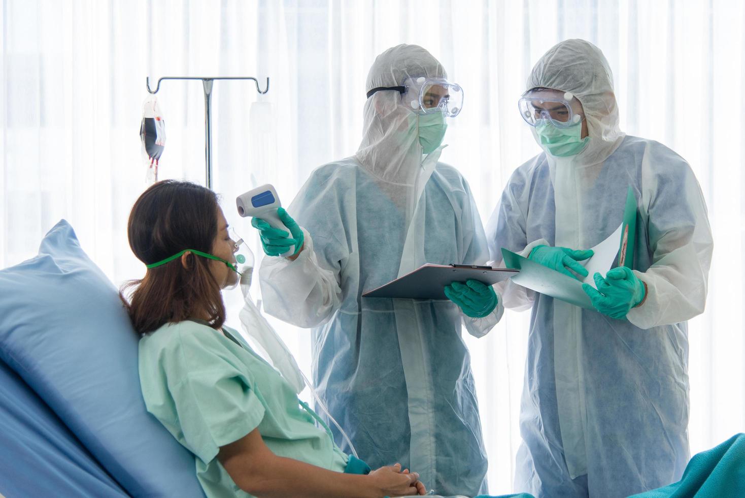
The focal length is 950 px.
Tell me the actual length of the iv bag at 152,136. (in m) 0.20 metres
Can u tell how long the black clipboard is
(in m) 0.32 metres
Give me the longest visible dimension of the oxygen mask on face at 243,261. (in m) 0.14 metres
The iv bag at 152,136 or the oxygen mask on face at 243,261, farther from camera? the iv bag
